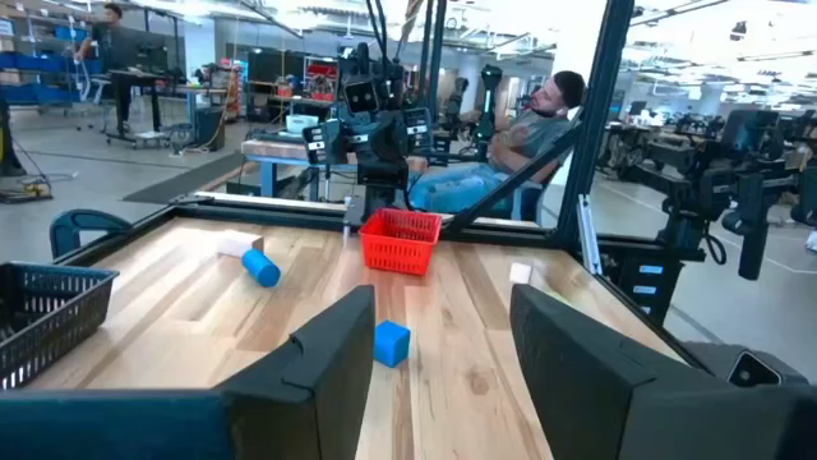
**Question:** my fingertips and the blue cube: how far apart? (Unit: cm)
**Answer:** 30.4 cm

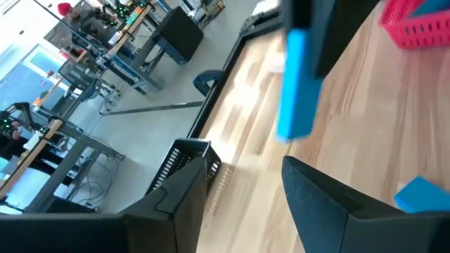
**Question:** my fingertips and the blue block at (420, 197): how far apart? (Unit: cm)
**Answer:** 17.4 cm

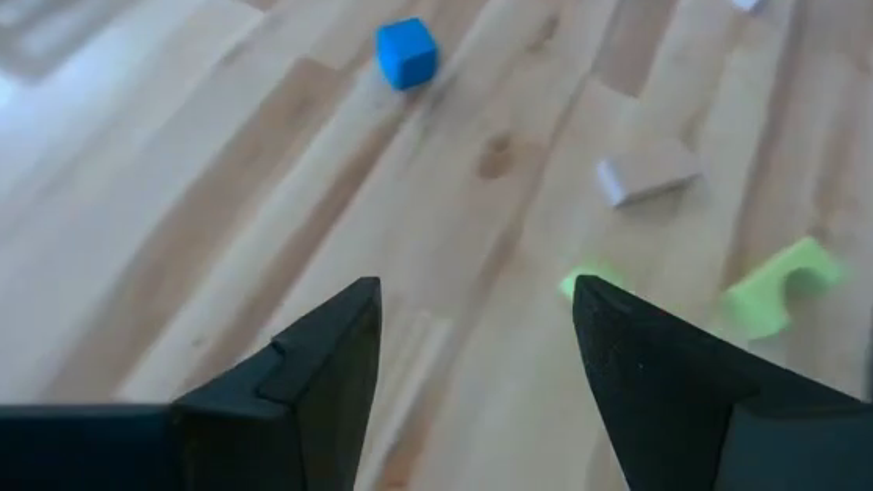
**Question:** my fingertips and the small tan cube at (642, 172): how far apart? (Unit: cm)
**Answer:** 24.6 cm

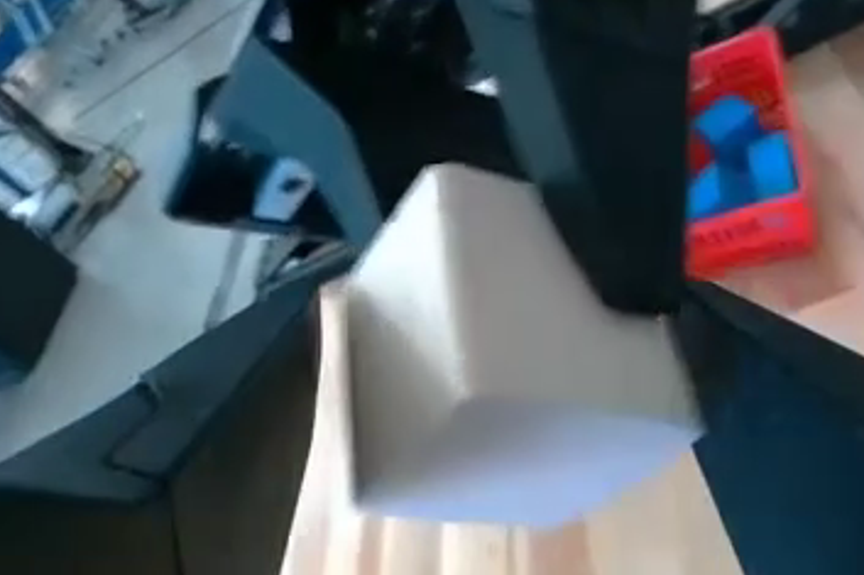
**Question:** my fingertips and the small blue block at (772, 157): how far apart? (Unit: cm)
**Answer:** 41.7 cm

